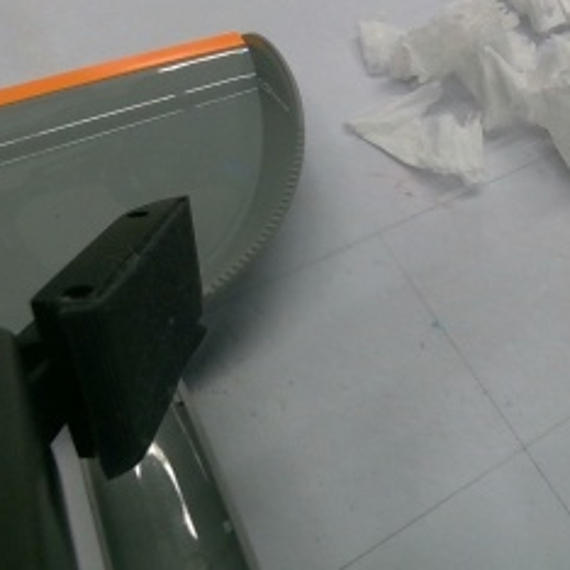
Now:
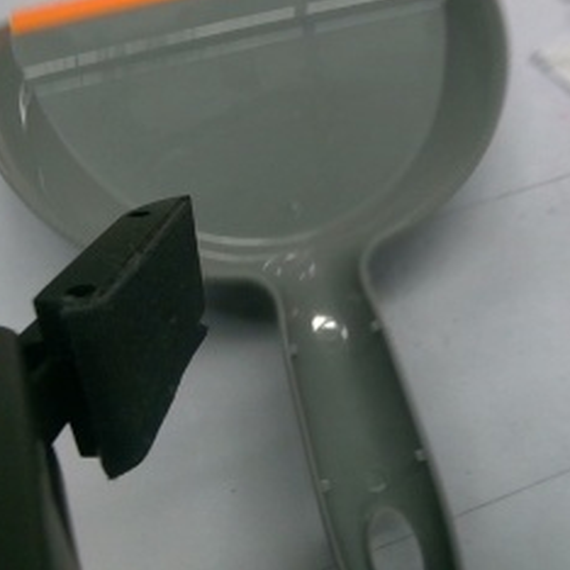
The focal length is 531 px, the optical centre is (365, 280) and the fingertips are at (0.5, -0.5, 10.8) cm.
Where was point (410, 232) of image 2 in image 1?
[239, 302]
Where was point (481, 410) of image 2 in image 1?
[324, 471]
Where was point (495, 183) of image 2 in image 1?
[320, 245]
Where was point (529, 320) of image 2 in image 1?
[366, 371]
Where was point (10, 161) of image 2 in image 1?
out of view
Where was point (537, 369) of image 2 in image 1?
[379, 418]
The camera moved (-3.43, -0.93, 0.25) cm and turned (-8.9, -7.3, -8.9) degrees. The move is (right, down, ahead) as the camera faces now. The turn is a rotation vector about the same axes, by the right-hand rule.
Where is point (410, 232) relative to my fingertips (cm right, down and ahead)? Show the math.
Match in image 1: (239, 302)
Lens distortion: small
Corrected for the turn = (239, 302) rotated by (8.9, 7.3, 8.9) degrees = (312, 206)
Parallax in x = 312 - 410 = -98 px
Pixels from centre = 312 - 365 = -53 px
Depth = (focal length · move right - pixels from centre · move ahead) / parallax = (531 · (-3.43) - (-53) · 0.25) / (-98) = (-1821.33 - (-13.25)) / (-98) = -1808.08 / (-98) = 18.4 cm
Right of the camera = (x - centre x) · depth / focal length = (410 - 365) · 18.4 / 531 = 1.6 cm
Down from the camera = (y - centre y) · depth / focal length = (232 - 280) · 18.4 / 531 = -1.7 cm
Offset = (right, down, depth) - fingertips = (1.6, -1.7, 18.4) - (0.5, -0.5, 10.8) = (1.1, -1.2, 7.6) cm
Would the fingertips close on that exact spot? no
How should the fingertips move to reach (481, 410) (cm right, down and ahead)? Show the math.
Match in image 1: (324, 471)
Lens distortion: small
Corrected for the turn = (324, 471) rotated by (8.9, 7.3, 8.9) degrees = (370, 379)
Parallax in x = 370 - 481 = -111 px
Pixels from centre = 370 - 365 = 5 px
Depth = (focal length · move right - pixels from centre · move ahead) / parallax = (531 · (-3.43) - 5 · 0.25) / (-111) = (-1821.33 - 1.25) / (-111) = -1822.58 / (-111) = 16.4 cm
Right of the camera = (x - centre x) · depth / focal length = (481 - 365) · 16.4 / 531 = 3.6 cm
Down from the camera = (y - centre y) · depth / focal length = (410 - 280) · 16.4 / 531 = 4.0 cm
Offset = (right, down, depth) - fingertips = (3.6, 4.0, 16.4) - (0.5, -0.5, 10.8) = (3.1, 4.5, 5.6) cm
Would the fingertips close on that exact spot? no
